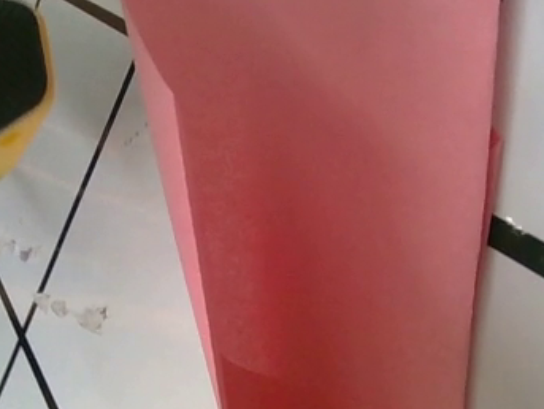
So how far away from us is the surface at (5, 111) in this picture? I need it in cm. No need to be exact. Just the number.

9

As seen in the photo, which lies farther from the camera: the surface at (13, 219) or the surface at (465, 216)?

surface at (13, 219)

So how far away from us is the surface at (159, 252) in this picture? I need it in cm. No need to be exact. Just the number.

15

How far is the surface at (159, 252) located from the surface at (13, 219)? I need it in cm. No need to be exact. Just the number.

10

